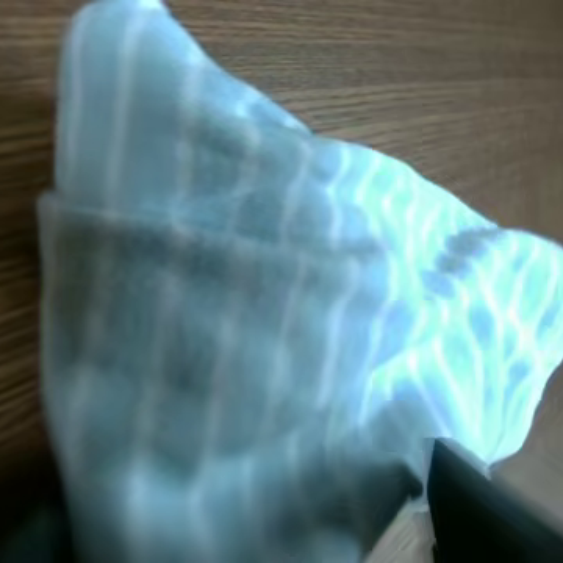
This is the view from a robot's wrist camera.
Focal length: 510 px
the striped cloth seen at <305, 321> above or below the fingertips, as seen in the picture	Above.
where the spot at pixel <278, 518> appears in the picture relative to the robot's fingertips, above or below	Below.
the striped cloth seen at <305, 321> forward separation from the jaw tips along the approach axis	0.024 metres.
